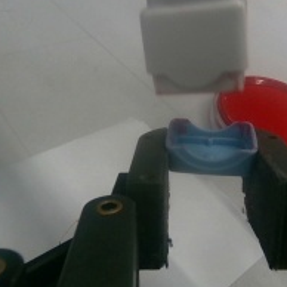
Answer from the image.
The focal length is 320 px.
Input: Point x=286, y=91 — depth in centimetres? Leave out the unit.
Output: 21.6
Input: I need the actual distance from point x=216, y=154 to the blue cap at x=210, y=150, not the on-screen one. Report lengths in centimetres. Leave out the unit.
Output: 0.2
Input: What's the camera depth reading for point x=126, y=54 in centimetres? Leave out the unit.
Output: 25.1
